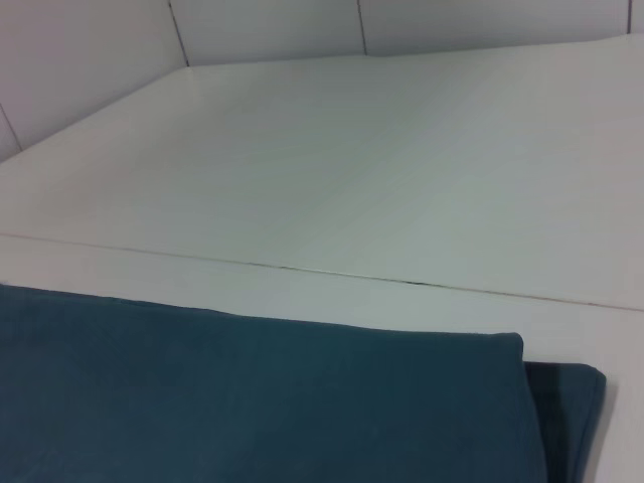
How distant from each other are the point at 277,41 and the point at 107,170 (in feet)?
1.445

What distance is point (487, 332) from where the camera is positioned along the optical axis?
0.387 metres

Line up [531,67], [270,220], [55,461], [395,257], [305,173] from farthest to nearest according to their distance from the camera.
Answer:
[531,67] > [305,173] > [270,220] > [395,257] > [55,461]

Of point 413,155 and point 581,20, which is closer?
point 413,155

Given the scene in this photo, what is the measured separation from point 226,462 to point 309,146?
460 millimetres

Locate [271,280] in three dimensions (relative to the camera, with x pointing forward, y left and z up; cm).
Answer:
(49.1, 4.6, -2.9)

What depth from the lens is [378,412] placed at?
341mm

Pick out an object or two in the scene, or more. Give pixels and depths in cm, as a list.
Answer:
- shirt [253,393]: 37.5 cm

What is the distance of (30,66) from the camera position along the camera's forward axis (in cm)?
94.4

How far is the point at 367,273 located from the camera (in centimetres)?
47.2

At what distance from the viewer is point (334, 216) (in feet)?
1.849

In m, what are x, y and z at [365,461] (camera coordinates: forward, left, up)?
(0.315, -0.020, -0.112)

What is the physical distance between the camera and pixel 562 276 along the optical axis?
1.386 ft

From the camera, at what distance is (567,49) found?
85.5cm

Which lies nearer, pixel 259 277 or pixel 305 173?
pixel 259 277

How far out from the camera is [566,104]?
688 mm

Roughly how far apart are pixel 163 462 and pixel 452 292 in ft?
0.716

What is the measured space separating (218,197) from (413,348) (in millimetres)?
344
